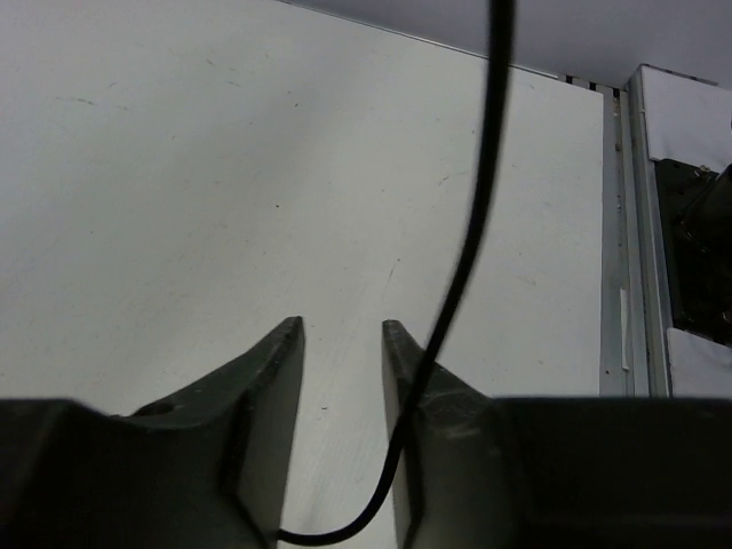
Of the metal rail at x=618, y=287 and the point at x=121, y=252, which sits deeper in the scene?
the metal rail at x=618, y=287
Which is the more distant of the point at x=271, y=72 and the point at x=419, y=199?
the point at x=271, y=72
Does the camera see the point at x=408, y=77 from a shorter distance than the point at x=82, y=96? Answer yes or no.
no
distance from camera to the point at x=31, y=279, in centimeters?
~28.6 cm
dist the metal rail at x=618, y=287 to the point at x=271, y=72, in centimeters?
~38.4 cm
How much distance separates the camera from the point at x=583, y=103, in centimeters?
~50.2 cm
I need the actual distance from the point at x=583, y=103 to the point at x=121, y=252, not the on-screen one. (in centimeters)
~49.7 cm
